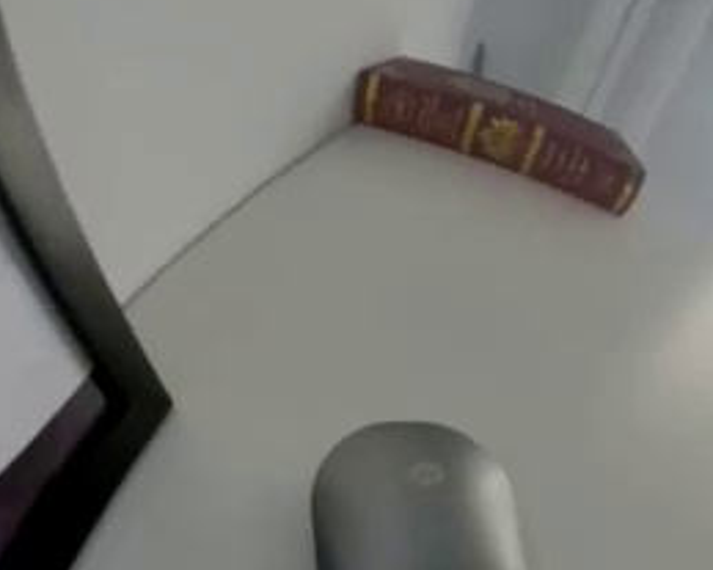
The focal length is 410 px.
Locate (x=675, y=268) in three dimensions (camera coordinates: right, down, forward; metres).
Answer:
(0.284, -0.035, 0.328)

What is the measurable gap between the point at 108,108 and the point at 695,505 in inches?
11.42

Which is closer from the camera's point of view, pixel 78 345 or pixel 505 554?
pixel 505 554

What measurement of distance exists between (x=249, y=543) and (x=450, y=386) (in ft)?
0.337

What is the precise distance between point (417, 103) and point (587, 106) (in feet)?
3.205

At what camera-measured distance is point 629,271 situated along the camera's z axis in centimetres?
29.6

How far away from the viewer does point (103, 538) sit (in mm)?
102

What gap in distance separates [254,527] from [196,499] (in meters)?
0.021

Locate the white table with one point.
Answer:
[711,400]

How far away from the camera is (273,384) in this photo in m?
0.159

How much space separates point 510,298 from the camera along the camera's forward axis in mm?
230

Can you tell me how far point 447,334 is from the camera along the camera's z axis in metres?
0.196

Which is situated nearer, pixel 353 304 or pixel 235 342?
pixel 235 342

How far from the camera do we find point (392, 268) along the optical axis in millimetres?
234

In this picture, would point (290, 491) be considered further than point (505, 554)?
Yes

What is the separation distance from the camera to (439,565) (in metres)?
0.084

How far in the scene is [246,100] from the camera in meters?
0.243

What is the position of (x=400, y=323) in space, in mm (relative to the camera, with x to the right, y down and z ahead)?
(21, 18, 198)
